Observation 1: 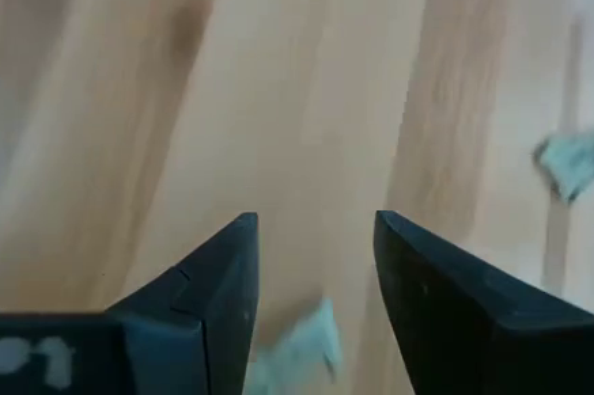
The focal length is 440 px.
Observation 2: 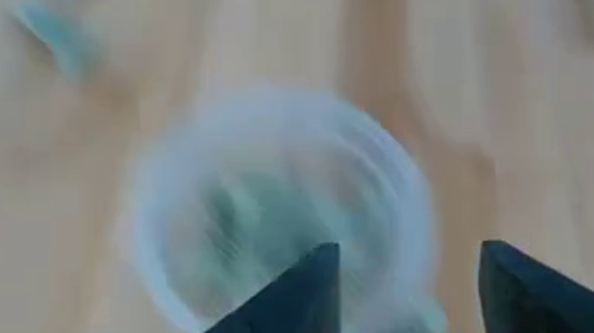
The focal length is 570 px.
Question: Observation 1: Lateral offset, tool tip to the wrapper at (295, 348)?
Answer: Looks like 0.5 cm to the left.

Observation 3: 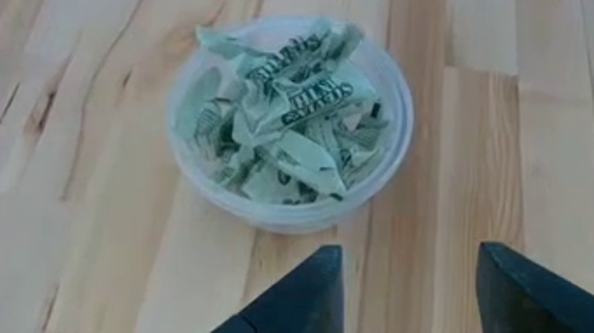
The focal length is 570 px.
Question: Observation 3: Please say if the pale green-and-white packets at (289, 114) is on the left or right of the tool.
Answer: The answer is left.

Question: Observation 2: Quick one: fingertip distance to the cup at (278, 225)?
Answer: Around 13.4 cm, I'd say.

